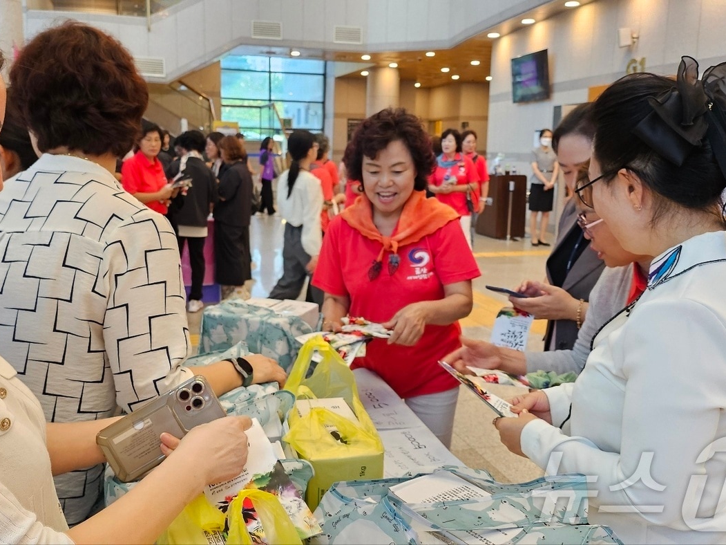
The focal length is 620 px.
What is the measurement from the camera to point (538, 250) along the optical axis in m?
10.3

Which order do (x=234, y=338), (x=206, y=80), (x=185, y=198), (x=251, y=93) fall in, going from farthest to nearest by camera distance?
(x=251, y=93)
(x=206, y=80)
(x=185, y=198)
(x=234, y=338)

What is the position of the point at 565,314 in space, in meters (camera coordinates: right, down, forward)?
(0.71, 0.15, 2.25)

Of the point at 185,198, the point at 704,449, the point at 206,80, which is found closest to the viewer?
the point at 704,449

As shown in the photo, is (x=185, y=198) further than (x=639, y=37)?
No

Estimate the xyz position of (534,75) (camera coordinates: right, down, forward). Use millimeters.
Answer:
(3451, -3992, 12801)

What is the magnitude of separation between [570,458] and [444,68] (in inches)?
750

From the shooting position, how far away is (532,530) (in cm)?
101

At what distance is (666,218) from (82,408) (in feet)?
4.24

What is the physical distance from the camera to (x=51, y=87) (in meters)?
1.40

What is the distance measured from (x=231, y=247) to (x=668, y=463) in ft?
18.7

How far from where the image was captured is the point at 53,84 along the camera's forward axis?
4.60 feet

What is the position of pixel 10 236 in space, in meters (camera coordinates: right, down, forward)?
(-0.80, -0.08, 1.35)

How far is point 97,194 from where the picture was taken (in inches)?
54.1

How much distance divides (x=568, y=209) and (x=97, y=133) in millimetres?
1876

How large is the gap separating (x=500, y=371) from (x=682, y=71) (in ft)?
3.33

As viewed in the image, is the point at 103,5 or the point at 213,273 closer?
the point at 213,273

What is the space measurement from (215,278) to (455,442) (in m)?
3.79

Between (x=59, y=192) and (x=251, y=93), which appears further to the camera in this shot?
(x=251, y=93)

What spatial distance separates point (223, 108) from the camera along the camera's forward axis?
23.1m

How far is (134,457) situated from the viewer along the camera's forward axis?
1.17m

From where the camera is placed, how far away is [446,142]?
28.2 feet

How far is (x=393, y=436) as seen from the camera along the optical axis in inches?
72.5
